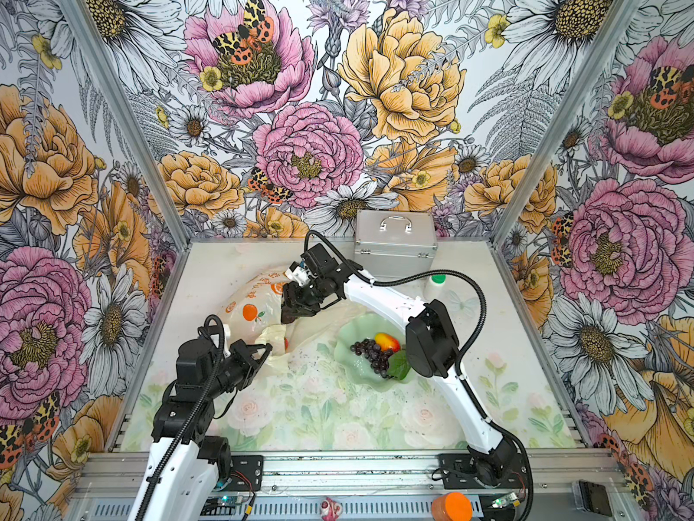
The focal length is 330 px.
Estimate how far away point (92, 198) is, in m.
0.796
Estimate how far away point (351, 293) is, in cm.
72.2
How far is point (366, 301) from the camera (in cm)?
69.8
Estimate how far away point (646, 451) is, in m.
0.703
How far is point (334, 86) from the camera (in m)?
0.883
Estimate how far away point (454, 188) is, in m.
1.122
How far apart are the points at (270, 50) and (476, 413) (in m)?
0.946
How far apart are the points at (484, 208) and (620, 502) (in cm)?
87.3
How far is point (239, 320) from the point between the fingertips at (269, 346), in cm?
11.5
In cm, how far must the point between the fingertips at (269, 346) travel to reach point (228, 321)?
13.6
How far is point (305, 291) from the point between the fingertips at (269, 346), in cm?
16.3
